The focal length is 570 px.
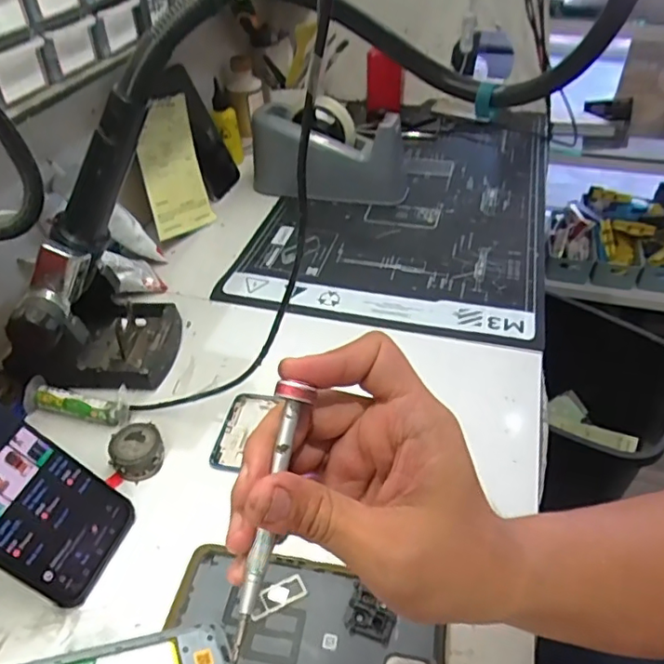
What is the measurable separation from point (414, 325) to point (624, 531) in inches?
11.40

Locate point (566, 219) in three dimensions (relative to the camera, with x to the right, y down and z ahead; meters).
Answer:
(0.604, -0.288, 1.475)

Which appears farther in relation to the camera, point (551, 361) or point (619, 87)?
point (619, 87)

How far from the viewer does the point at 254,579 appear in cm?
22.7

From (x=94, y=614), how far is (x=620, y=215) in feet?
4.872

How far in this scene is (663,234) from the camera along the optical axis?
1.437 metres

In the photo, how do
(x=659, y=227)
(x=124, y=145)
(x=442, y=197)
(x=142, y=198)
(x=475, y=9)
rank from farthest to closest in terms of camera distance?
(x=659, y=227), (x=475, y=9), (x=442, y=197), (x=142, y=198), (x=124, y=145)

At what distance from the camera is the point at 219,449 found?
45.8cm

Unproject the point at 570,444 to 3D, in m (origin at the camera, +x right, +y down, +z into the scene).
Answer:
(0.332, 0.157, 0.798)

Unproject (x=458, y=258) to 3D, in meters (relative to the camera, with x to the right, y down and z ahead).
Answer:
(0.143, -0.084, 0.651)

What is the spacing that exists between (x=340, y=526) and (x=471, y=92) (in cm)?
41.1

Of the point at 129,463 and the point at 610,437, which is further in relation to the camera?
the point at 610,437

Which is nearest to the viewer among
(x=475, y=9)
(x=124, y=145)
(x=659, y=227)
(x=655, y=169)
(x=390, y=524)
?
(x=390, y=524)

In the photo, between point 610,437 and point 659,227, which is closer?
point 610,437

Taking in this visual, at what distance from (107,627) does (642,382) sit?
954 mm

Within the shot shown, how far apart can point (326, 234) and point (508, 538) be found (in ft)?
1.643

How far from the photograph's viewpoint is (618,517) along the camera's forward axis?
0.322 meters

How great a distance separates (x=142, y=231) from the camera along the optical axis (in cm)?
64.2

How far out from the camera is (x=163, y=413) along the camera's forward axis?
48.5 centimetres

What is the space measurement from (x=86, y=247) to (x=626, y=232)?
1.350m

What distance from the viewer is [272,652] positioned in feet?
1.112

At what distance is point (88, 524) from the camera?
0.387 meters

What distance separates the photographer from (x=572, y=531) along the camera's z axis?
11.68 inches
